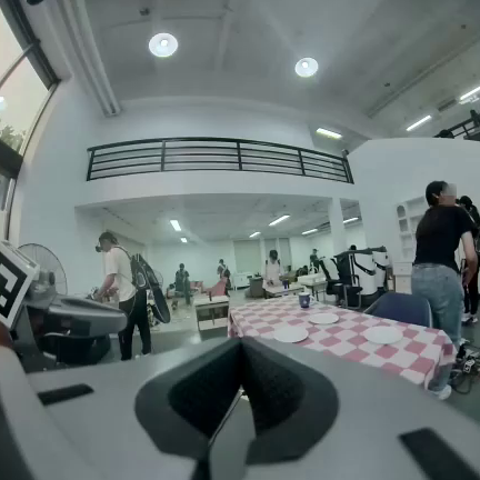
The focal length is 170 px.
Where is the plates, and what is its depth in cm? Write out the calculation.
Position in the image: (290, 335)
Opposite edges: (273, 334), (308, 334)
Size in pixels = 308 - 273 = 35 px
Actual size: about 15.2 cm
Depth = focal length * actual size / size in pixels = 170 * 15.2 / 35 = 73.8 cm
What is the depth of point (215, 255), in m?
6.596
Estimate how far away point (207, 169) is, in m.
2.934
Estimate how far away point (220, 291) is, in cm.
541.5
